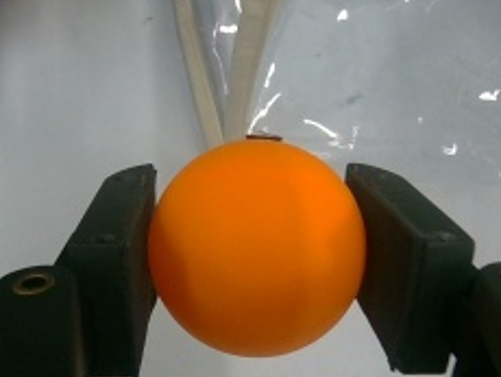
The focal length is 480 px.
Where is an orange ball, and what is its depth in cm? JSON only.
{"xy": [255, 245], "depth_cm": 8.6}
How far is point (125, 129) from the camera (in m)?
0.292
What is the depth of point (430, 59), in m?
0.286
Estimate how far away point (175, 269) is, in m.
0.091
